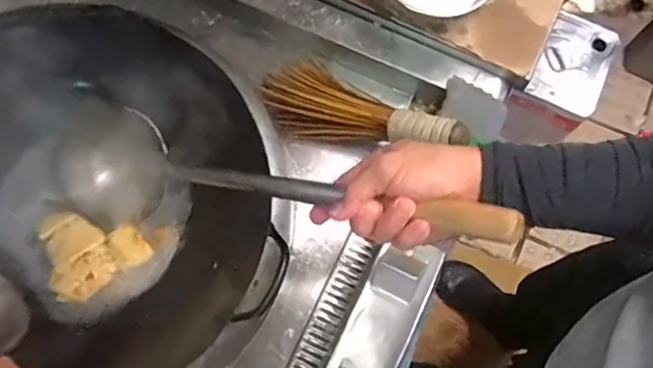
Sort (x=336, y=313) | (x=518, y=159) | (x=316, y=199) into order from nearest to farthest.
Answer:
(x=518, y=159)
(x=316, y=199)
(x=336, y=313)

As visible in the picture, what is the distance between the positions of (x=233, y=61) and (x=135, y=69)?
0.226 m

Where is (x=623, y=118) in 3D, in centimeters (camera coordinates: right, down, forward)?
(81.9, -18.1, 148.5)

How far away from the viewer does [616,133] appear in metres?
1.496

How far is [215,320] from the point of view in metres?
0.567

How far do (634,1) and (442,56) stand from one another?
77.6 centimetres

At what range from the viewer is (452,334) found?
135.9 cm

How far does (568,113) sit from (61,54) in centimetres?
101.6

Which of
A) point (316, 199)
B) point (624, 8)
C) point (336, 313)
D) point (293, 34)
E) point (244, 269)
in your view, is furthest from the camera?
point (624, 8)

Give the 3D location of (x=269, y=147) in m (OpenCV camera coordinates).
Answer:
(-0.073, -0.046, 0.718)

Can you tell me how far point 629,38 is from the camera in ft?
4.186

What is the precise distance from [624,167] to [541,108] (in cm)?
87.0

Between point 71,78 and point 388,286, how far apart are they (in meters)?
0.448

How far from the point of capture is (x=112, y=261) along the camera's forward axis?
67.3 centimetres

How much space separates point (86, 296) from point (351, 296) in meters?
0.329

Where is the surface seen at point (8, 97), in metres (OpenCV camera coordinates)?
(-0.367, -0.100, 0.663)

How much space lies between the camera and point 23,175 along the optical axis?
0.673 m

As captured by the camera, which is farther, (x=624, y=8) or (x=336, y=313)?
(x=624, y=8)

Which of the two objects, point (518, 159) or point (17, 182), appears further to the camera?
point (17, 182)

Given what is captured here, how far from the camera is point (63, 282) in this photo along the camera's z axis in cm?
65.9

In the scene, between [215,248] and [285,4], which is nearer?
[215,248]

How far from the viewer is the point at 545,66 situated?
121.3 centimetres

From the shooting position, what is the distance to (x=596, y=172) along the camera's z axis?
0.425m
